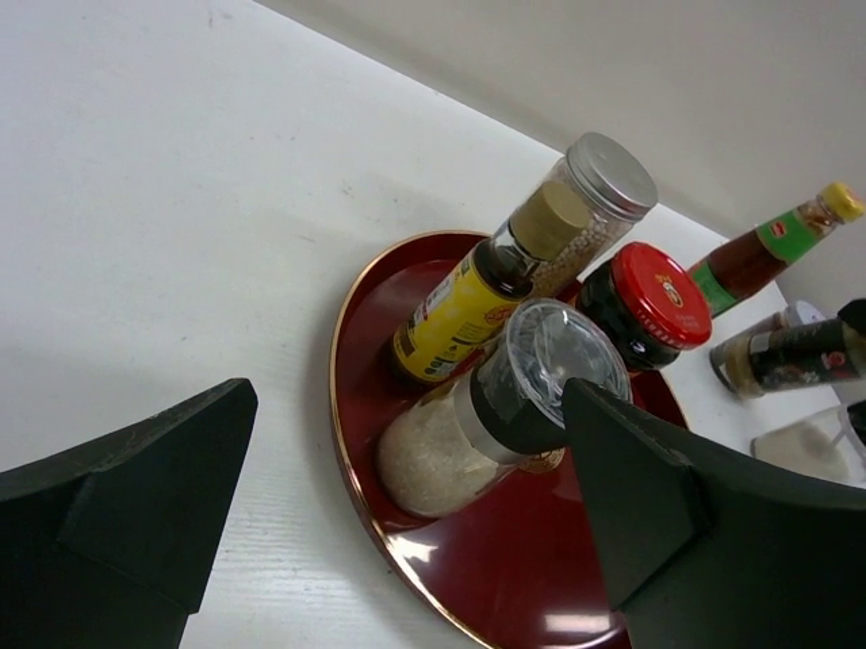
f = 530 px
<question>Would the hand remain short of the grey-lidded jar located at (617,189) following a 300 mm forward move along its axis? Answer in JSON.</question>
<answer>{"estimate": false}</answer>
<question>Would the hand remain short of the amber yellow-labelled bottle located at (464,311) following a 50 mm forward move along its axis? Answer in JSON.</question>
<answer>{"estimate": true}</answer>
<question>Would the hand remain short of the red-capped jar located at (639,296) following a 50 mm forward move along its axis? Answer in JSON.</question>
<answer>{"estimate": true}</answer>
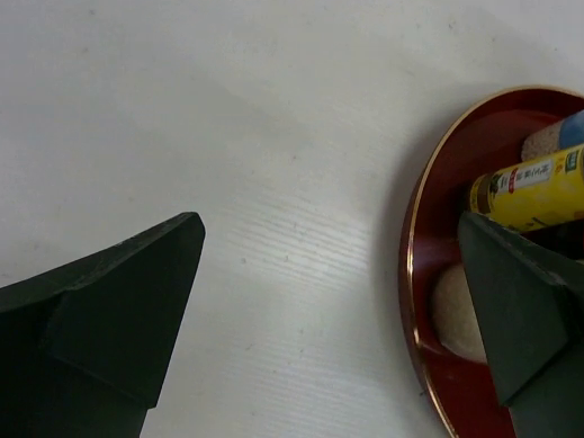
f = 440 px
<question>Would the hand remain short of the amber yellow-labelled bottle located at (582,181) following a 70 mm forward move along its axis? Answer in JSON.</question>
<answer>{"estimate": false}</answer>
